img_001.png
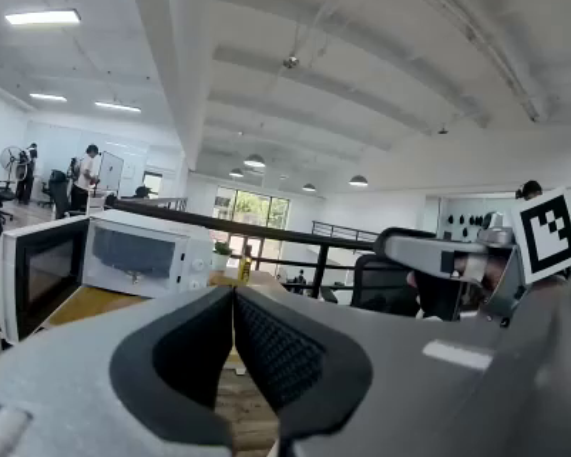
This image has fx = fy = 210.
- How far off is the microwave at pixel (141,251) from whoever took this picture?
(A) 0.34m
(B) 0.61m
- (B)
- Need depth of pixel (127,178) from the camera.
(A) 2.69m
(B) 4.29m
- (B)
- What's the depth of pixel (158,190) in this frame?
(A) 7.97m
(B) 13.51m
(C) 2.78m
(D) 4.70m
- (D)
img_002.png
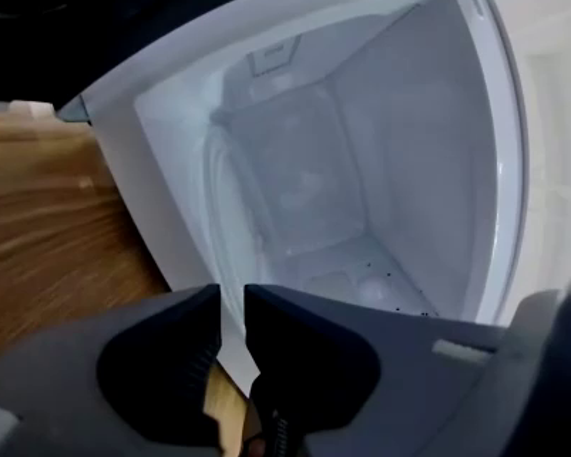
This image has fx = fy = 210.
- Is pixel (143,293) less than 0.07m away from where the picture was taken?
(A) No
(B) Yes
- (A)
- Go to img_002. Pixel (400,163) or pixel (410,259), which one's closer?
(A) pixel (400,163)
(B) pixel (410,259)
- (A)
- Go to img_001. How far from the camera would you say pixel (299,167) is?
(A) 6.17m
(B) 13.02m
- (A)
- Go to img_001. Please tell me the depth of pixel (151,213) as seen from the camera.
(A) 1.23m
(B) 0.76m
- (A)
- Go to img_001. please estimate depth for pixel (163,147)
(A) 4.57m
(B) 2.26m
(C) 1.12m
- (A)
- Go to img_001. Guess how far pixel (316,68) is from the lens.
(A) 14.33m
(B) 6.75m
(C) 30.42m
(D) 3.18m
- (D)
